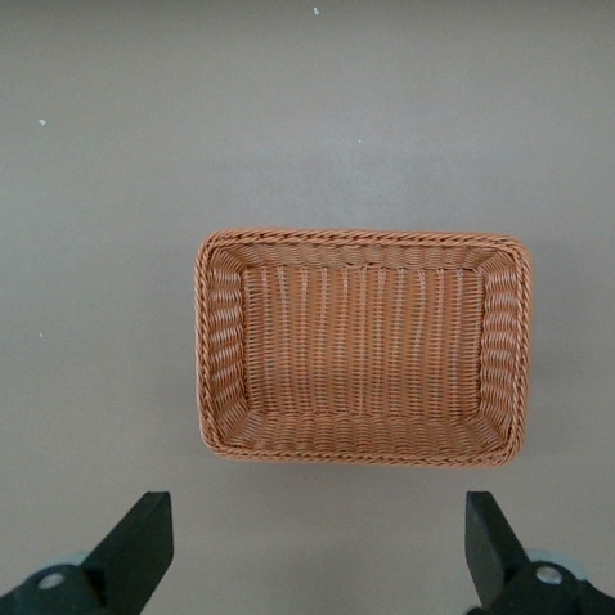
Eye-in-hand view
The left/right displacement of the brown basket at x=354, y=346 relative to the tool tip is 1.3 cm to the right.
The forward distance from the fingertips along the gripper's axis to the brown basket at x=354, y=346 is 41.2 cm.
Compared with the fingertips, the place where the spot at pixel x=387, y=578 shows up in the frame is lower.
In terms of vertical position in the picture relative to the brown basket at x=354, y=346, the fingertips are further down.
